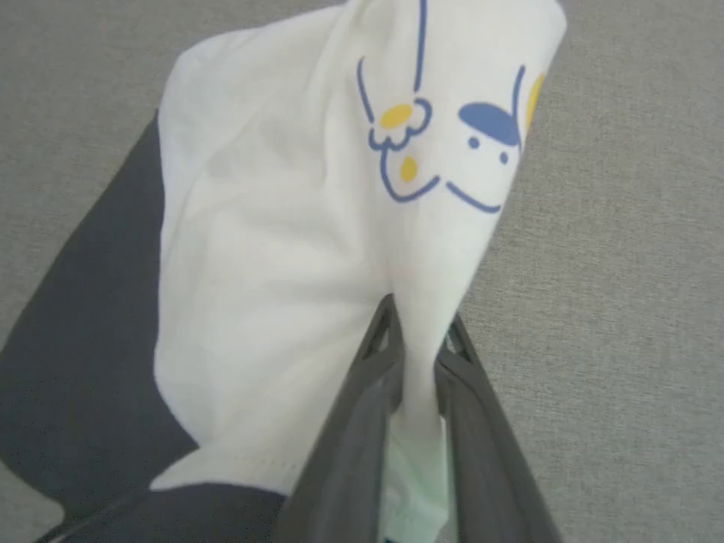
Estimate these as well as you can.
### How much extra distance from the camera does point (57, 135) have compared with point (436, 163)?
The additional distance from the camera to point (57, 135), beyond point (436, 163), is 11.4 cm.

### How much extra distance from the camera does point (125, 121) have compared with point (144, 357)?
The additional distance from the camera to point (125, 121), beyond point (144, 357), is 3.7 cm.

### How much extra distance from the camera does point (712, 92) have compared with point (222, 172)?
The additional distance from the camera to point (712, 92), beyond point (222, 172), is 5.9 cm.

